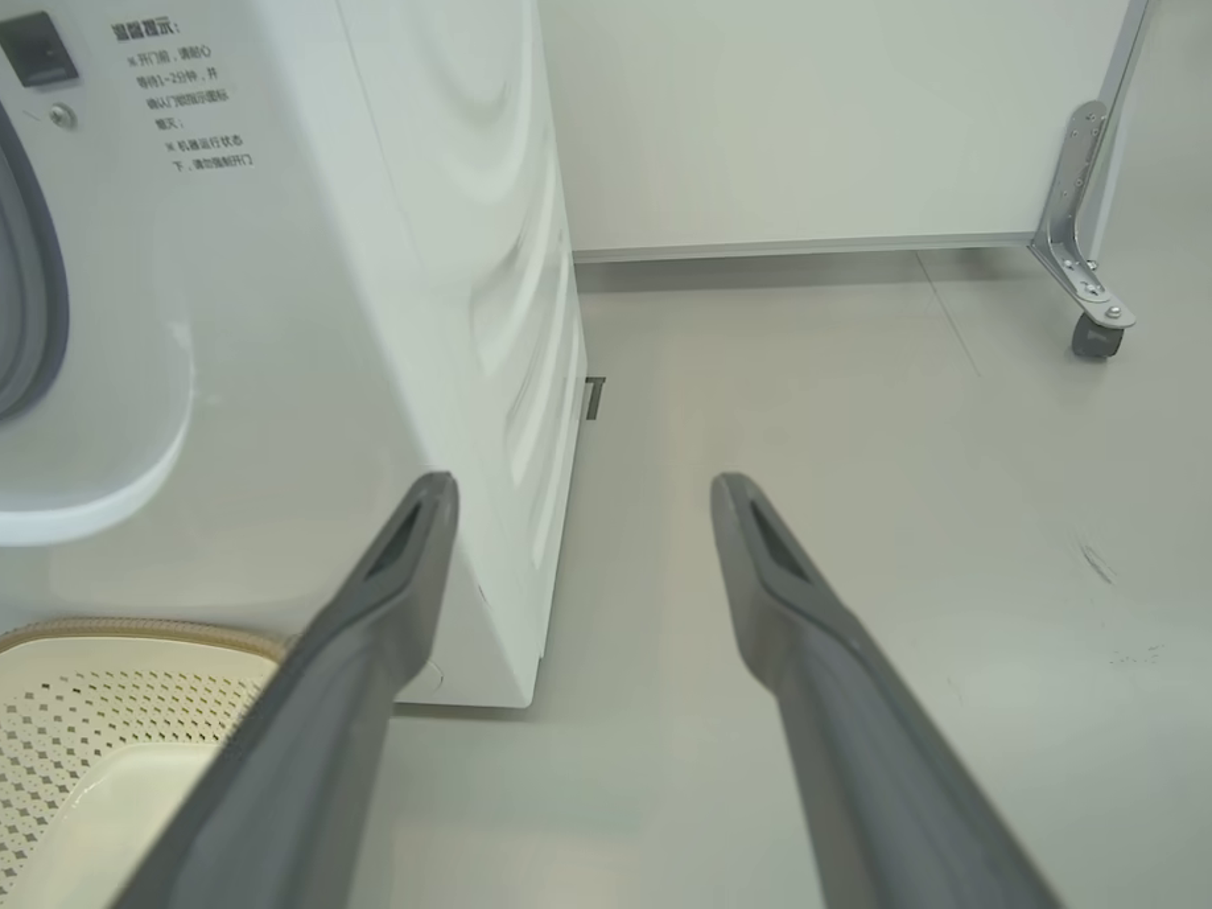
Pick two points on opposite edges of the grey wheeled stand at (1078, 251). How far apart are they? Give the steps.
Actual size ≈ 26.1 cm
Edge pixels: (1064, 135), (1091, 358)
Apparent size = √((1091 − 1064)² + (358 − 135)²) = 225 px
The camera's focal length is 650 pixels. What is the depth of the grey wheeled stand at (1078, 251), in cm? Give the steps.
Distance = focal length × actual size / apparent size = 650 × 26.1 / 225 = 75.4 cm
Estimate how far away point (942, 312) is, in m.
0.833
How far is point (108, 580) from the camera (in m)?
0.421
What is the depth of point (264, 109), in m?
0.208
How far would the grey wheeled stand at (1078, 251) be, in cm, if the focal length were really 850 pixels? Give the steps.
Distance = focal length × actual size / apparent size = 850 × 26.1 / 225 = 98.6 cm
